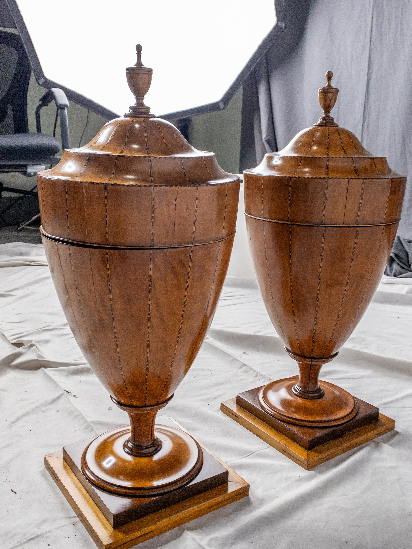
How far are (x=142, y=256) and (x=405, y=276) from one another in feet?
5.39

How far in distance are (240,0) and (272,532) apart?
2.17m

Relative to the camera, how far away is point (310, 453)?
0.85 m

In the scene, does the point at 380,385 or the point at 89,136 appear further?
the point at 89,136

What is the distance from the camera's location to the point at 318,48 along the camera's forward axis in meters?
2.41

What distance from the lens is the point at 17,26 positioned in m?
2.03

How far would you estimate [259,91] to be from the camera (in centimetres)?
281

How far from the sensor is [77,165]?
0.60 metres

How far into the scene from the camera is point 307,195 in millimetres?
756

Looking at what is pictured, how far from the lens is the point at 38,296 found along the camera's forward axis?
68.1 inches

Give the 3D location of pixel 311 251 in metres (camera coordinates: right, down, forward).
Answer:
(0.16, -0.04, 0.78)

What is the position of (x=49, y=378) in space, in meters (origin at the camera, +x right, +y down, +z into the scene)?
(-0.35, 0.23, 1.16)

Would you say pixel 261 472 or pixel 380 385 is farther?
pixel 380 385

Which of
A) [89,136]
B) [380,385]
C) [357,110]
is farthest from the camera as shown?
[89,136]

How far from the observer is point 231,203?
641mm

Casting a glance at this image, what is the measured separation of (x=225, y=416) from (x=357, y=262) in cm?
41

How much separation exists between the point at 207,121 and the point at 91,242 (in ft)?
10.2

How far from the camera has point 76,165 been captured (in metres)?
0.60

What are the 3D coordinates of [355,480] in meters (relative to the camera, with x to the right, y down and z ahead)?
(0.23, 0.32, 0.81)

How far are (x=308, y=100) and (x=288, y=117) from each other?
182mm

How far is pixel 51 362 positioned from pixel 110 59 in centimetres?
140

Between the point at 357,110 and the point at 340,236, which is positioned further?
the point at 357,110

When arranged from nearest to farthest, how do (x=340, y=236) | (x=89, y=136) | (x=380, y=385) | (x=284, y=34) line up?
(x=340, y=236) < (x=380, y=385) < (x=284, y=34) < (x=89, y=136)
